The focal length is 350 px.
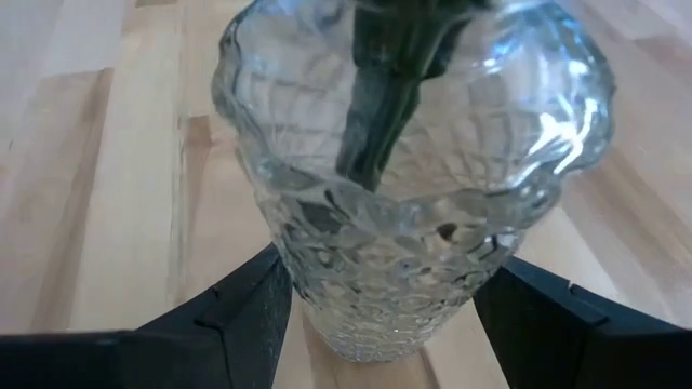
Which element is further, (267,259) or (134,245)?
(134,245)

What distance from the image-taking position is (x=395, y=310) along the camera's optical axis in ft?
0.267

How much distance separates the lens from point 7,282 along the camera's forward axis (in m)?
0.130

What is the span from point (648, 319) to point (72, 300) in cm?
16.9

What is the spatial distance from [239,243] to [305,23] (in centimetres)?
10.1

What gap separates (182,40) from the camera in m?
0.205

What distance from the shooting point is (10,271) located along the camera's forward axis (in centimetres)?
13.2

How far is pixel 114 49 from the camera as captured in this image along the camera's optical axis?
0.650 ft

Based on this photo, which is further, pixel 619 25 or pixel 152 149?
pixel 619 25

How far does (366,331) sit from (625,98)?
20.5 centimetres

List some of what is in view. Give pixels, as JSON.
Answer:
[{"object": "diamond-cut glass vase", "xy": [411, 216]}]

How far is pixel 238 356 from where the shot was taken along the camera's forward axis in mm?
65

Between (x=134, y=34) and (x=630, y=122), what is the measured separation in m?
0.286

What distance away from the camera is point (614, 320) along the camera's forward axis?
6.1 centimetres

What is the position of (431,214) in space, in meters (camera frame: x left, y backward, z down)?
(-0.013, -0.056, 0.003)

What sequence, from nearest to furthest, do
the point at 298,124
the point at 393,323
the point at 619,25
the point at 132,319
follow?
1. the point at 298,124
2. the point at 393,323
3. the point at 132,319
4. the point at 619,25

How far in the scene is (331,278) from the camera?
0.073 metres

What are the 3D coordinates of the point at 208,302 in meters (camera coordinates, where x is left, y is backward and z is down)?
(0.028, -0.067, 0.021)
